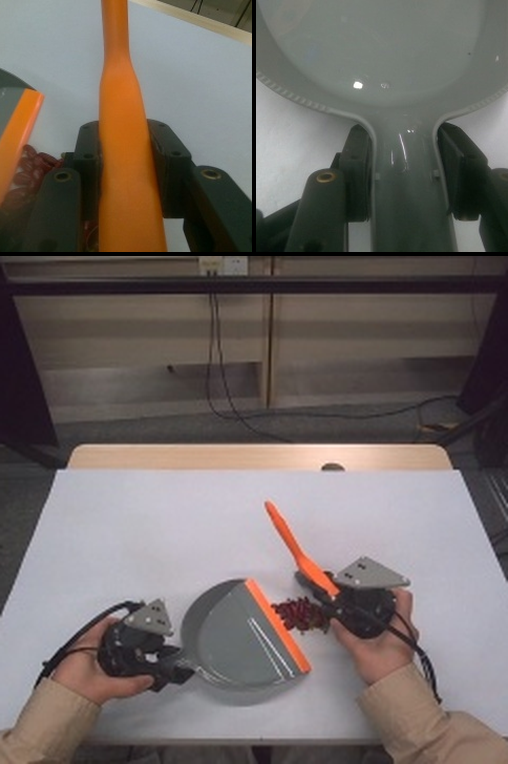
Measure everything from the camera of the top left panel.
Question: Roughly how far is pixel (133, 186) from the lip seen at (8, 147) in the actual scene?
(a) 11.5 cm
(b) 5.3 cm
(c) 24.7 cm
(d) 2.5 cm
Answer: (a) 11.5 cm

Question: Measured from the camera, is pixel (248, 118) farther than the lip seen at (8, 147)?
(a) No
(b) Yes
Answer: (b) Yes

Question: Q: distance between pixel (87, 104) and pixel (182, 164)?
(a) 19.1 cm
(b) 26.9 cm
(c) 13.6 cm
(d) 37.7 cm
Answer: (c) 13.6 cm

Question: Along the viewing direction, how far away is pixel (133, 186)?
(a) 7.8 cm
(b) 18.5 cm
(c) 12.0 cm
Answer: (a) 7.8 cm

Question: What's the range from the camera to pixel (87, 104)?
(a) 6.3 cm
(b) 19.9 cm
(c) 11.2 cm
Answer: (b) 19.9 cm

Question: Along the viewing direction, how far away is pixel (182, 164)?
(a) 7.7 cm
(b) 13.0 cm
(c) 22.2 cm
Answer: (a) 7.7 cm

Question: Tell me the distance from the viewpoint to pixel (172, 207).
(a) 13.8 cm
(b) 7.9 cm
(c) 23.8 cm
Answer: (b) 7.9 cm

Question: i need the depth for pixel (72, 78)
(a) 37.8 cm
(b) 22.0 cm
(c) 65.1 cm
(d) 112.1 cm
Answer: (b) 22.0 cm

